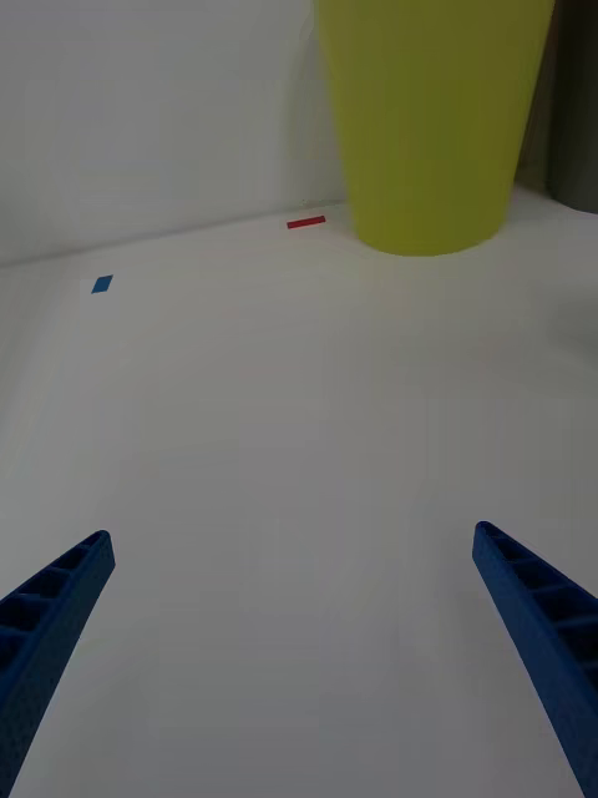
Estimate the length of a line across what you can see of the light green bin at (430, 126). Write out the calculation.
Physical size ≈ 16.7 cm
Edge pixels: (335, 128), (525, 128)
Apparent size = 525 - 335 = 190 px
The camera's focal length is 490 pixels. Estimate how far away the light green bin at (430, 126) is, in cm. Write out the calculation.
Distance = focal length * physical size / apparent size = 490 * 16.7 / 190 = 43.1 cm
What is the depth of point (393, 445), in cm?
31.7
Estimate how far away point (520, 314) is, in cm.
39.2
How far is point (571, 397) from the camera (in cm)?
32.1
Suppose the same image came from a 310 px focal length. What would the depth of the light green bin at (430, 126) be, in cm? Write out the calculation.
Distance = focal length * physical size / apparent size = 310 * 16.7 / 190 = 27.2 cm
